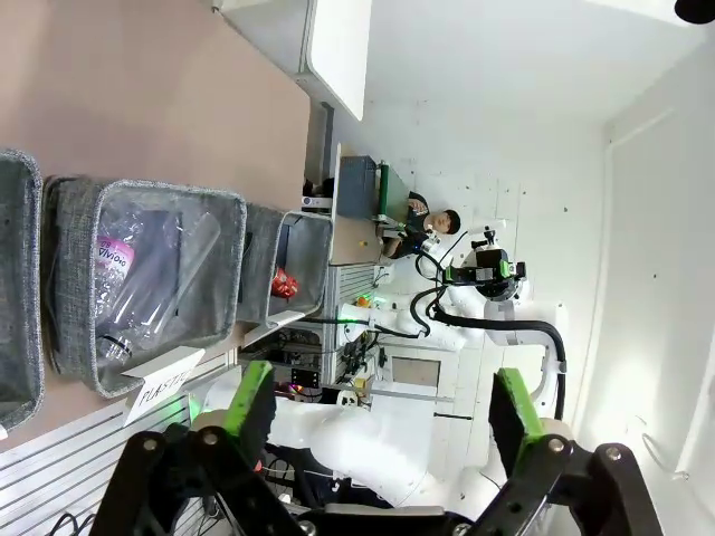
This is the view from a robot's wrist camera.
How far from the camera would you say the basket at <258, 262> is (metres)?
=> 0.701 metres
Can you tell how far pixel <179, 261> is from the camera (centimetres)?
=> 58.0 centimetres
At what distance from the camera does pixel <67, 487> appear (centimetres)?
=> 51.9 centimetres
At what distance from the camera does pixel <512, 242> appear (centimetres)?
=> 302.9 centimetres
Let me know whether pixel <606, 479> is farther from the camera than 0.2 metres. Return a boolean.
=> False
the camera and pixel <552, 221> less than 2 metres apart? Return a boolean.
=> False
